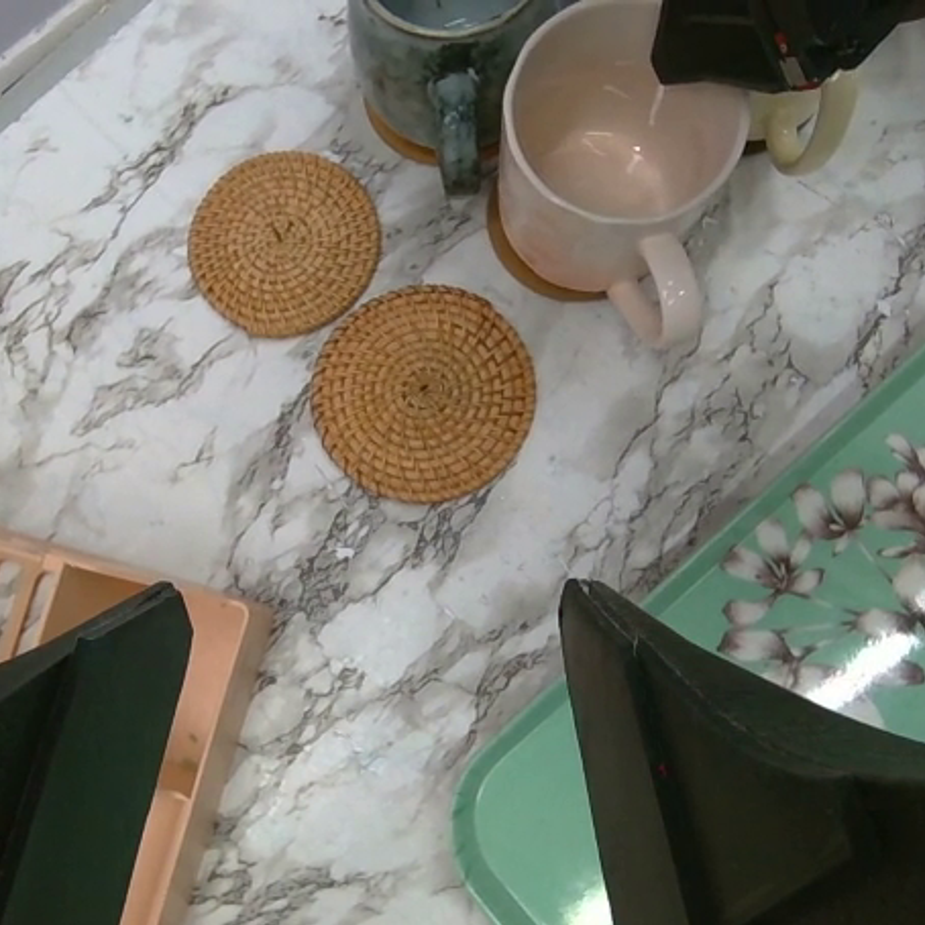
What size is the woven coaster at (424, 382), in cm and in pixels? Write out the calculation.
Physical size ≈ 10.6 cm
Edges: (347, 473), (502, 318)
Size in pixels = √((502 - 347)² + (473 - 318)²) = 219 px
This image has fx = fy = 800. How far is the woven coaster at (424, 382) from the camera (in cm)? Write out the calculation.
Distance from the camera = focal length · physical size / size in pixels = 800 · 10.6 / 219 = 38.7 cm
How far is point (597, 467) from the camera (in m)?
0.374
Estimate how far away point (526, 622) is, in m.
0.367
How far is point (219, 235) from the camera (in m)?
0.407
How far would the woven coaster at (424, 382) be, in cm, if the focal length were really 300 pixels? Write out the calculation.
Distance from the camera = focal length · physical size / size in pixels = 300 · 10.6 / 219 = 14.5 cm
